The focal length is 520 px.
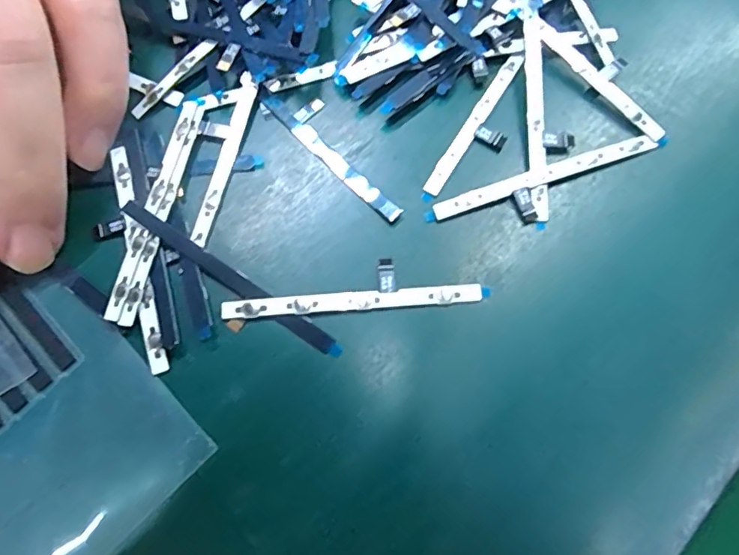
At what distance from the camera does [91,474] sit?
0.109m

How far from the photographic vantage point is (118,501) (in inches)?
4.22

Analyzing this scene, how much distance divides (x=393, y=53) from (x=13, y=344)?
116 mm

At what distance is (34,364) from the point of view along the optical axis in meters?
0.117

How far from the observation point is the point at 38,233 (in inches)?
4.61

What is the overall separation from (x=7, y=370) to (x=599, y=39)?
16.7cm

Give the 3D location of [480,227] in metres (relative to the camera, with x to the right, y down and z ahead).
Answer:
(0.027, -0.012, 0.125)

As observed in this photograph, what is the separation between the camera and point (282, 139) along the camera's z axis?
0.444 feet

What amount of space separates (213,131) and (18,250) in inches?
2.09

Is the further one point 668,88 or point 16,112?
point 668,88

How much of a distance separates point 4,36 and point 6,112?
15 millimetres

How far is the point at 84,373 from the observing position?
0.116 meters

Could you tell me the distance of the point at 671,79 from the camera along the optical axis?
5.39 inches

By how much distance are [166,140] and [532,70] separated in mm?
95

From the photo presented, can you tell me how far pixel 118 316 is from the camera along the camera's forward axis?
11.7 cm

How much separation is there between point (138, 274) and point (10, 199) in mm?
30

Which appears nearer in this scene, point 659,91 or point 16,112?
point 16,112

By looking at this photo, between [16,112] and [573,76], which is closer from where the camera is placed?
[16,112]

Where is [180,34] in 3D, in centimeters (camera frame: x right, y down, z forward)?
(-5.2, -6.7, 14.2)

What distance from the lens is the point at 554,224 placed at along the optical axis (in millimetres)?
125

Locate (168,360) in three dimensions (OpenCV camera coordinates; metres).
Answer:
(-0.045, 0.019, 0.116)
